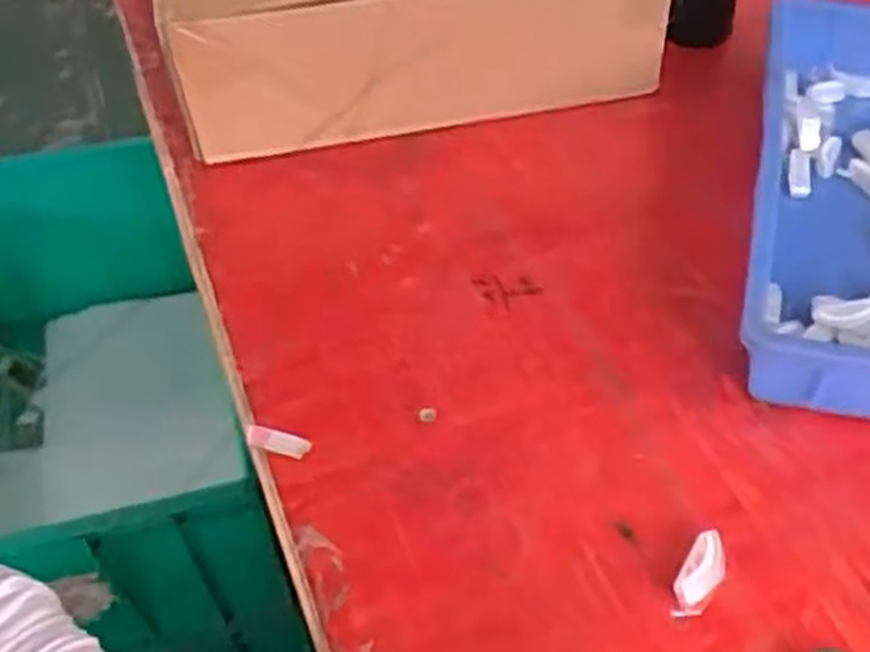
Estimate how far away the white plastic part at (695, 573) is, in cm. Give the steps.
Edges: (717, 531), (675, 616)
Real span ~ 4.7 cm
Apparent span = sqrt((717 - 675)**2 + (616 - 531)**2) = 95 px
Focal length ~ 990 px
Depth = focal length * real span / apparent span = 990 * 4.7 / 95 = 49.0 cm
